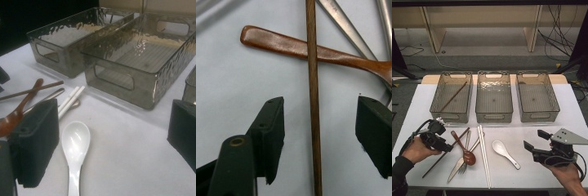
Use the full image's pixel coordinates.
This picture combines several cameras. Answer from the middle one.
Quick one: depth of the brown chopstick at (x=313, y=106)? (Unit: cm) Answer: From the viewpoint of this photo, the brown chopstick at (x=313, y=106) is 13.8 cm away.
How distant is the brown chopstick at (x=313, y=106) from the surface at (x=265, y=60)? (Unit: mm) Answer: Taking depth into account, the surface at (x=265, y=60) and the brown chopstick at (x=313, y=106) are 53 mm apart.
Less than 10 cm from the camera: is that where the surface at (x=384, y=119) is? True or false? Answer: true
